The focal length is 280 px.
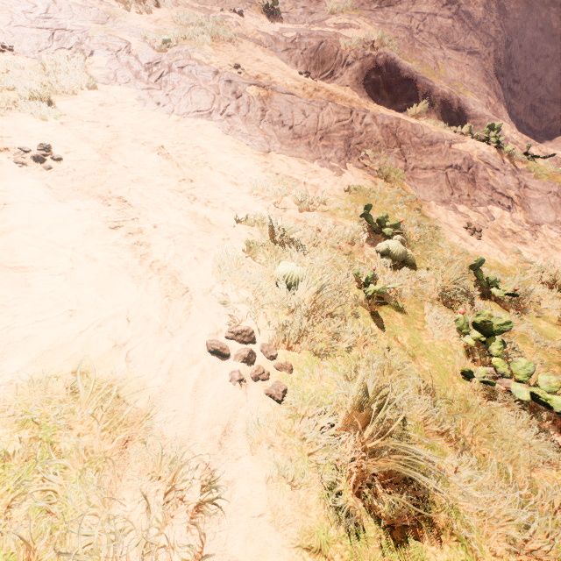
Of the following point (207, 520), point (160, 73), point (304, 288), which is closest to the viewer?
point (207, 520)

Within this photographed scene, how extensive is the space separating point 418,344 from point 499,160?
688 cm

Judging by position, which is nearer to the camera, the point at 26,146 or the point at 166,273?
the point at 166,273

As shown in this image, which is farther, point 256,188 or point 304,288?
point 256,188

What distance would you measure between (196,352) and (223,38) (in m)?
9.09

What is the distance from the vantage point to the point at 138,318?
6.23ft

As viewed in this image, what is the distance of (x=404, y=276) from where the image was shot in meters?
3.39

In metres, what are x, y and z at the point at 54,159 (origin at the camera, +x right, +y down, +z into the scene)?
(-2.70, -1.45, 3.35)

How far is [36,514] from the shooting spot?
1034 mm

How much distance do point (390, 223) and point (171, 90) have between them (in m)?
5.40

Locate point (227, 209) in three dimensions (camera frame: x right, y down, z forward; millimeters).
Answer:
(-712, -960, 3768)

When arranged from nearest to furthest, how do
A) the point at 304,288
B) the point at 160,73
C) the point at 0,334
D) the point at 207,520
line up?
the point at 207,520 → the point at 0,334 → the point at 304,288 → the point at 160,73

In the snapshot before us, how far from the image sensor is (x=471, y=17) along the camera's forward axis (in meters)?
10.8

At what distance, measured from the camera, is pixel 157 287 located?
2.15m

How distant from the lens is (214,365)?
1768 millimetres

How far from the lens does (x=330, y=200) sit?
4930 millimetres

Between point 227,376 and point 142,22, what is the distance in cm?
1003

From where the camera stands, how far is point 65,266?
2062mm

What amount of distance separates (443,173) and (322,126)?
9.55ft

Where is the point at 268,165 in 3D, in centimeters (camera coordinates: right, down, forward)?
(-23, -222, 541)

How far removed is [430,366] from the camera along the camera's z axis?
7.80 ft

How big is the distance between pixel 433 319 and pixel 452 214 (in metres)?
3.98

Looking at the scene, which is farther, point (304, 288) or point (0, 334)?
point (304, 288)
